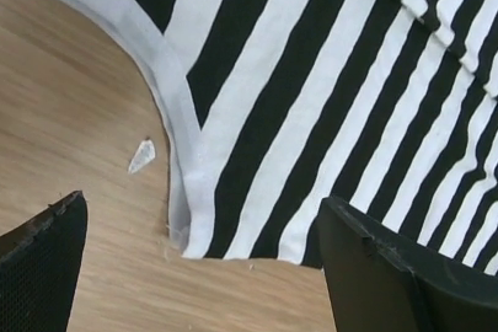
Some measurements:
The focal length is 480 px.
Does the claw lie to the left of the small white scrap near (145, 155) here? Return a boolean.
false
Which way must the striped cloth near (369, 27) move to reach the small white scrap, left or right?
left
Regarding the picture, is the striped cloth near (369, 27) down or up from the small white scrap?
up
